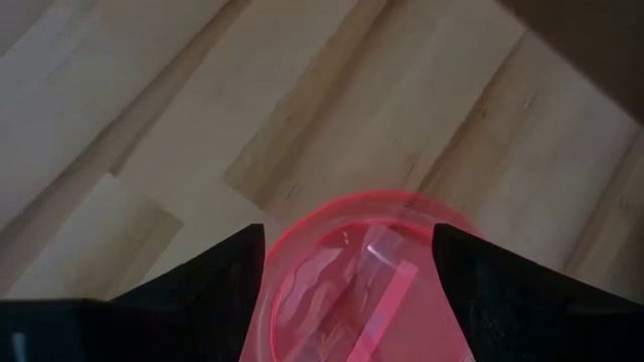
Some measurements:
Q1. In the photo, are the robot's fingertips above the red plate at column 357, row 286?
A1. yes

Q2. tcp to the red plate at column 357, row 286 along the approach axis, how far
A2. 5.5cm

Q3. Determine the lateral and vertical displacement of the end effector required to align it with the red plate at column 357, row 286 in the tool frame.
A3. right 0.8cm, down 6.0cm

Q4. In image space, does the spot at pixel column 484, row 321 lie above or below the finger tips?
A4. below

